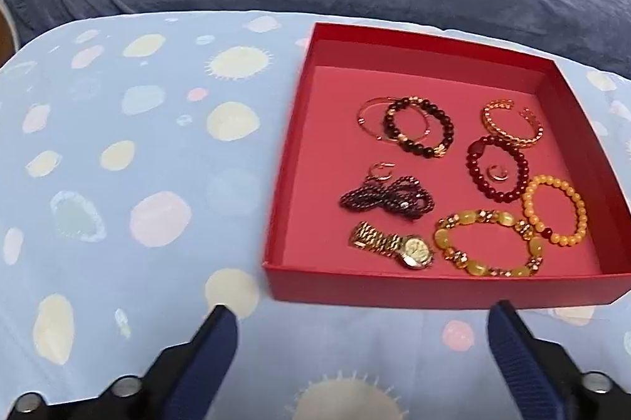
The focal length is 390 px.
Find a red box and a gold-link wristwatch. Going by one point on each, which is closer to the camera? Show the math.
Red box: pixel (343, 49), depth ≈ 34.5 cm
Gold-link wristwatch: pixel (413, 250), depth ≈ 24.2 cm
Depths: 24.2 < 34.5
Answer: gold-link wristwatch
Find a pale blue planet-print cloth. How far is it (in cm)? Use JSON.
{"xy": [109, 171], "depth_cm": 26.6}
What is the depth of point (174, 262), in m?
0.23
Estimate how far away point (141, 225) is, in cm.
24.1
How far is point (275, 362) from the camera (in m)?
0.20
